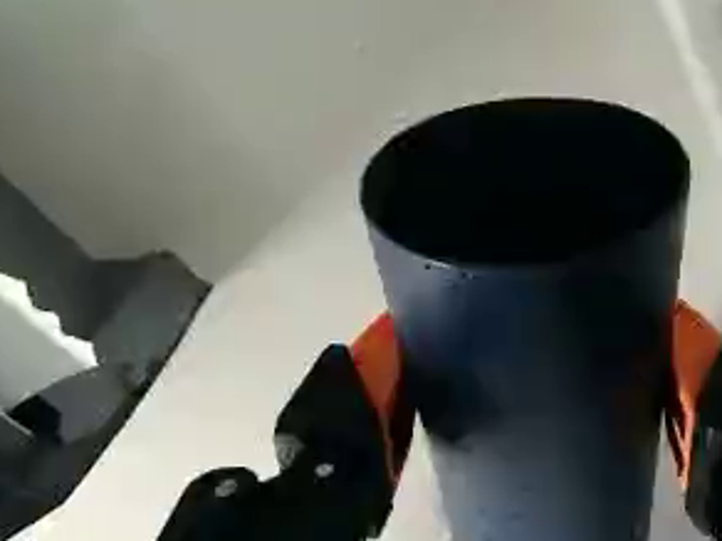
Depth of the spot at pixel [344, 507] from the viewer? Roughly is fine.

About 13 centimetres from the camera.

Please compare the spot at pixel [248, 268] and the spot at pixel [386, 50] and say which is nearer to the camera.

The spot at pixel [386, 50] is nearer.

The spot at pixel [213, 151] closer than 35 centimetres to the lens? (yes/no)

no

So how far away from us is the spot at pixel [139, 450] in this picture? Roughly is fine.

Maybe 66 centimetres.

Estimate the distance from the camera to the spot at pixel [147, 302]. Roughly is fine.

Looks like 49 centimetres.

